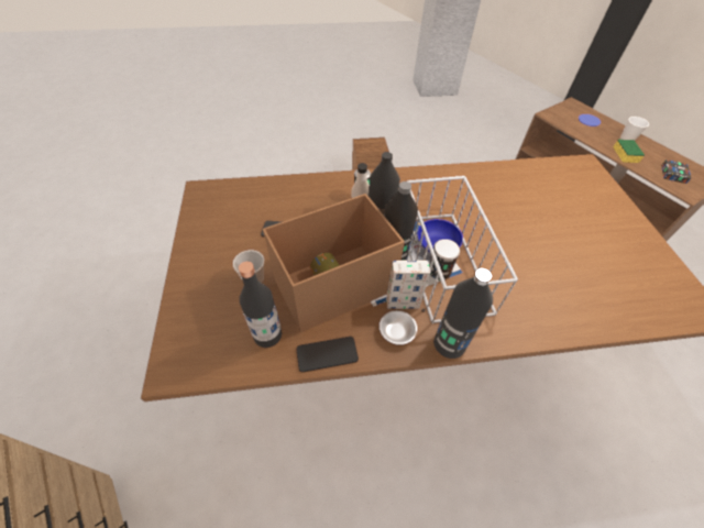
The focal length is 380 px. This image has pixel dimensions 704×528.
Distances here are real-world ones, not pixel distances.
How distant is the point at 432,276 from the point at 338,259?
0.295 meters

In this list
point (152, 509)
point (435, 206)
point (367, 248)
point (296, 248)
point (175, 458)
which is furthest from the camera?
point (175, 458)

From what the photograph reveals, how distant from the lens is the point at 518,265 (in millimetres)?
1203

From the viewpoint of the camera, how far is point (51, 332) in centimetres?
203.0

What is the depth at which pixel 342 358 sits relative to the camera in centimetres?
99.1

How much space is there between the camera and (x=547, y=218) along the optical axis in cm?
133.6

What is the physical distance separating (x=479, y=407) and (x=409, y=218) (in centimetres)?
125.6

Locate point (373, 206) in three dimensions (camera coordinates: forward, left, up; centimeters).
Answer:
(103.8, -5.8, 15.6)

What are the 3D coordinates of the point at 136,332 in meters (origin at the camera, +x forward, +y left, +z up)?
(2.041, 1.145, -0.366)

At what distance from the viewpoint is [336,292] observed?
0.975m

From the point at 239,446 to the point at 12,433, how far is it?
1.021 m

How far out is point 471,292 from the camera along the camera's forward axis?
80.9 centimetres

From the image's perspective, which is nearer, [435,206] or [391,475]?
[435,206]

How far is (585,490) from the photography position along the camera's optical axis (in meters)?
1.631

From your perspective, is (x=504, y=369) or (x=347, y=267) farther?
(x=504, y=369)

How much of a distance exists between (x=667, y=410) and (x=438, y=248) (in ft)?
5.434

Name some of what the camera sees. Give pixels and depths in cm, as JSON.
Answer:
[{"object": "box", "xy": [407, 284], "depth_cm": 99.9}, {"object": "bowl", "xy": [398, 327], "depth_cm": 105.5}, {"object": "bottle", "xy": [259, 308], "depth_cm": 86.5}, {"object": "can", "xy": [444, 257], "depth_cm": 107.6}]

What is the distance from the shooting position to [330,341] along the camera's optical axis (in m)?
1.019
